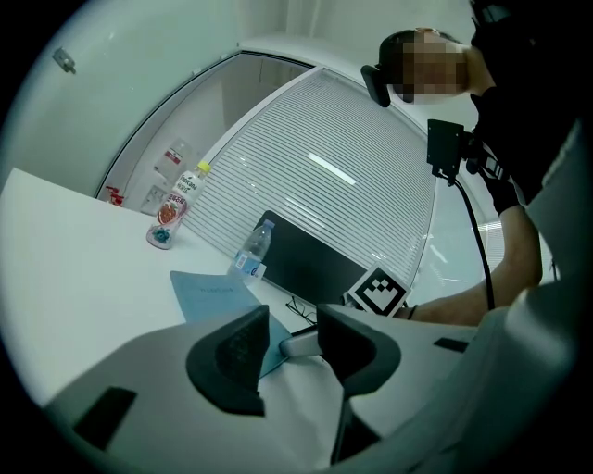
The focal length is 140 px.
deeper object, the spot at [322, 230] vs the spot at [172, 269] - The spot at [322, 230]
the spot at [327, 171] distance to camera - 65 centimetres
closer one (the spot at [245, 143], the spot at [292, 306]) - The spot at [292, 306]
